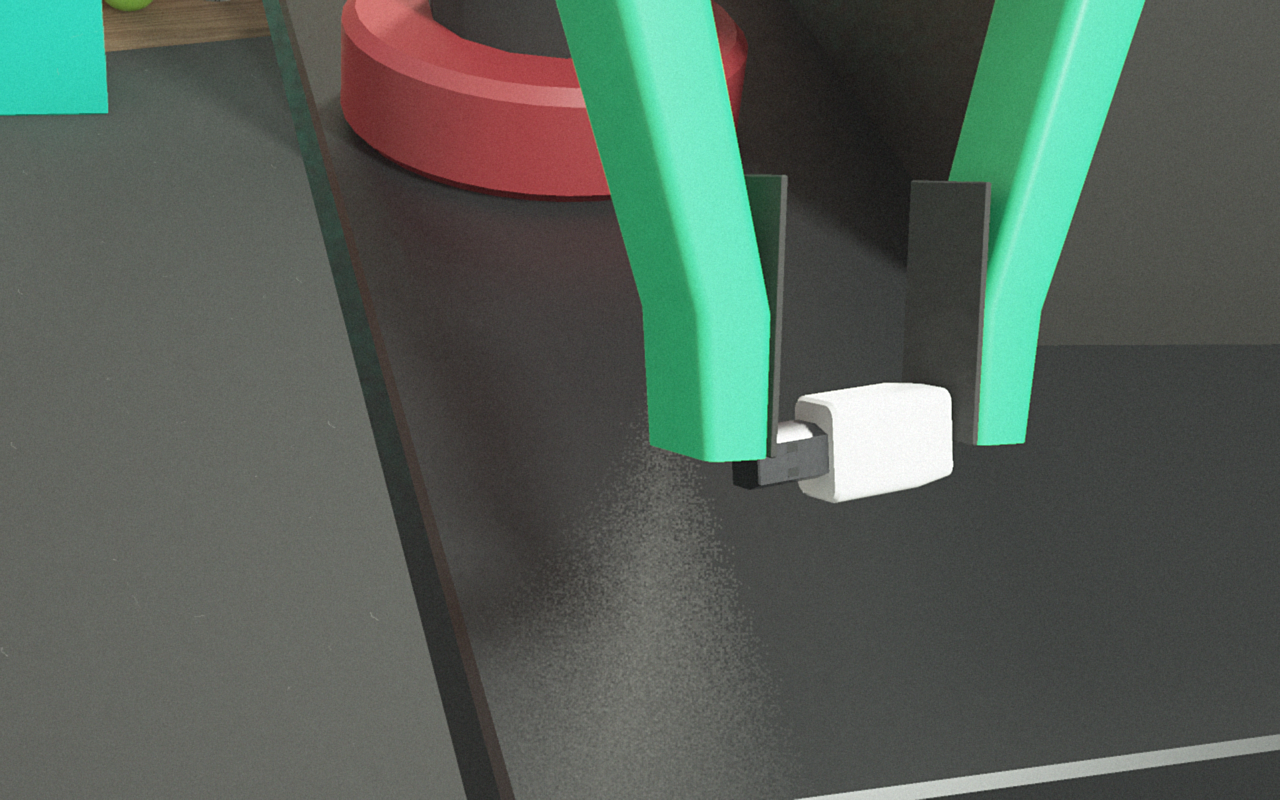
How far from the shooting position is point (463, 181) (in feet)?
1.615

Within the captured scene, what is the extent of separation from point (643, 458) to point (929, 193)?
14.6 cm

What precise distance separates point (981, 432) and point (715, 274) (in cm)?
5.2

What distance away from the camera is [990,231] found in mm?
253

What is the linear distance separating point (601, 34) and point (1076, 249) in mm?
247

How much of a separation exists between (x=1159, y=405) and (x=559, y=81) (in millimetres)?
184

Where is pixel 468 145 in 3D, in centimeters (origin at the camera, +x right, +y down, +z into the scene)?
(-4.8, -7.2, 48.6)

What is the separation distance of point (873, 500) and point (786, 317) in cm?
8.1

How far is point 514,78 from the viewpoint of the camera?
48.1 cm

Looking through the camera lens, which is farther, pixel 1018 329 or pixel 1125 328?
pixel 1125 328

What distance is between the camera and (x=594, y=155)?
0.487 metres

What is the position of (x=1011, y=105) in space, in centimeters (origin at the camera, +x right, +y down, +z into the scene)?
(5.5, -4.4, 25.6)

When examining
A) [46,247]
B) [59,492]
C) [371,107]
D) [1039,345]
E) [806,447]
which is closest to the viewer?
[806,447]

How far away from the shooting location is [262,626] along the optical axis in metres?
1.363

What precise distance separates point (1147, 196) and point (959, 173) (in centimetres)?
19.0

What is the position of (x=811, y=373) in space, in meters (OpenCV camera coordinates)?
(0.043, -0.007, 0.430)

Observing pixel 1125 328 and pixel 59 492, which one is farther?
pixel 59 492

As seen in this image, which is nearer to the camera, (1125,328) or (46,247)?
(1125,328)

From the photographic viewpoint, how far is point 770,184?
0.233 m

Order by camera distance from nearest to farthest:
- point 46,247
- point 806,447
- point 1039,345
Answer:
point 806,447, point 1039,345, point 46,247

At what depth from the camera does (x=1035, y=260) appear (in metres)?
0.253

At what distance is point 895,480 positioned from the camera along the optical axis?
0.821ft

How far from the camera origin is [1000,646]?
13.67 inches
